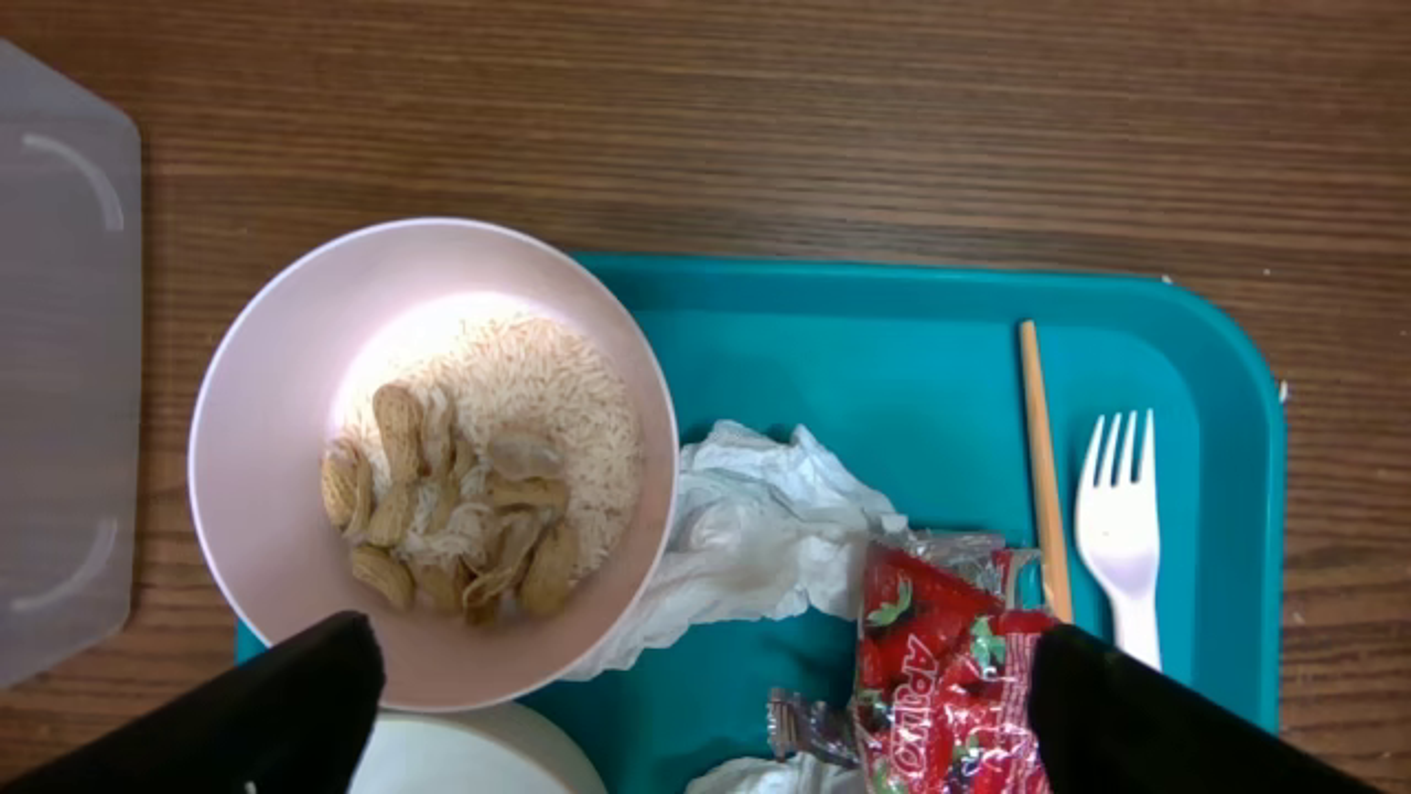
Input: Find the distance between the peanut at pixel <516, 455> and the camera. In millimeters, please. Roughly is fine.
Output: 200 mm or so.
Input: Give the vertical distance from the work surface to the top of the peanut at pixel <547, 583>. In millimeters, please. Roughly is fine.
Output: Its top is 26 mm up.
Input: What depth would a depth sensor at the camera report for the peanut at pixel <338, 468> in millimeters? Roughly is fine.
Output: Looks like 201 mm.
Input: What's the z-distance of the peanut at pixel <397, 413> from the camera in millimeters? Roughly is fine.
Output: Around 201 mm.
